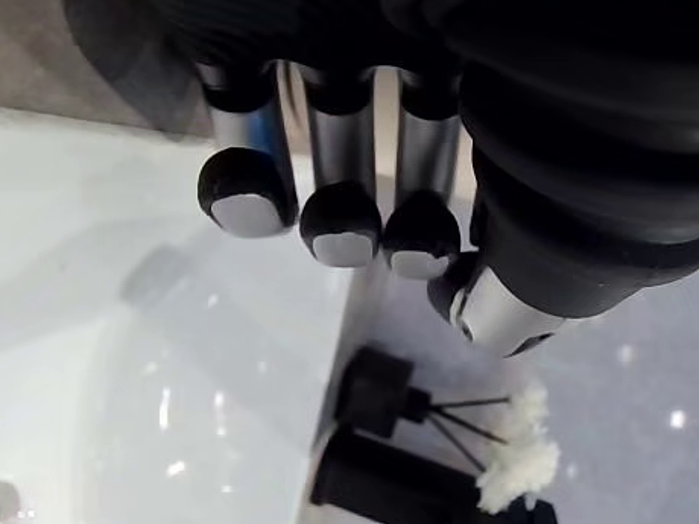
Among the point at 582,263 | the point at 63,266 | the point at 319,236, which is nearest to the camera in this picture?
the point at 582,263

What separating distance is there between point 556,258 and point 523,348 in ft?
0.180

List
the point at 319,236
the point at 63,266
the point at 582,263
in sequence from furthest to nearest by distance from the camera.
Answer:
the point at 63,266, the point at 319,236, the point at 582,263

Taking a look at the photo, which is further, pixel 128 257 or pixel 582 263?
pixel 128 257

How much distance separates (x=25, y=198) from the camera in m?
0.162

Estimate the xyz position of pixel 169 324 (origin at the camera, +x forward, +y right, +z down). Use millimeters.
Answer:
(222, -84, 30)

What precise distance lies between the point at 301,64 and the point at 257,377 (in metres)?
0.164

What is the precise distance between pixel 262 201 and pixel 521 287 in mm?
61

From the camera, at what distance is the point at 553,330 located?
94mm

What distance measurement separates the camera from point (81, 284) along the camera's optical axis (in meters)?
0.210

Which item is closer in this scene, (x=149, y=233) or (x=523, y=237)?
(x=523, y=237)

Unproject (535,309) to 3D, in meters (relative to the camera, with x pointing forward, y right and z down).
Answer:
(0.086, 0.037, 0.009)

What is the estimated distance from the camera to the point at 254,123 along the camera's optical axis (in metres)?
0.109

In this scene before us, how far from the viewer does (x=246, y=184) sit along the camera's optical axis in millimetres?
107

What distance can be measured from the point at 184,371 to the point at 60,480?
93 millimetres

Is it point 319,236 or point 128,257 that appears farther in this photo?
point 128,257

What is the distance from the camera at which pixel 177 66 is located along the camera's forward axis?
0.560 feet

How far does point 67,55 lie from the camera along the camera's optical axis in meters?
0.145

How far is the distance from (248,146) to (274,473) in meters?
0.184

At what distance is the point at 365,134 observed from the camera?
12.0cm

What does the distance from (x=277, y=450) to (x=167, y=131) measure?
0.512ft

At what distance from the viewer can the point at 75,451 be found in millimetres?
239

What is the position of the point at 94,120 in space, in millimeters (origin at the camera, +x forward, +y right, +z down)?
(160, -82, -45)
